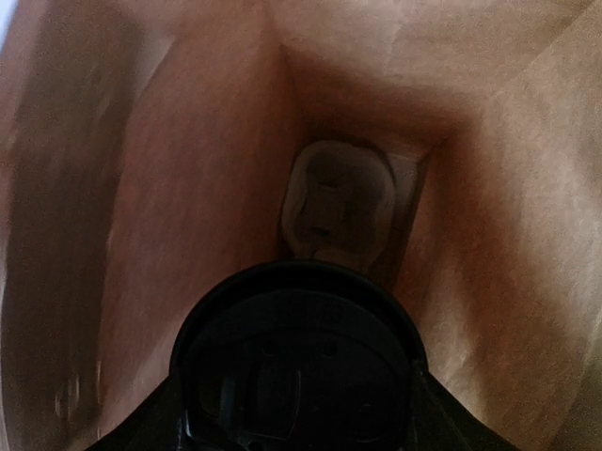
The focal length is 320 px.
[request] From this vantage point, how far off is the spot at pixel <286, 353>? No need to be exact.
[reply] 8 cm
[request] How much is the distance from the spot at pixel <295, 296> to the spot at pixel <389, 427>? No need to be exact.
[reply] 4 cm
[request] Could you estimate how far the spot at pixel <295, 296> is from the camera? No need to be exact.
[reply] 8 cm
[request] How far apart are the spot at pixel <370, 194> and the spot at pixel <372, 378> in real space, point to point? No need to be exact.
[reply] 26 cm
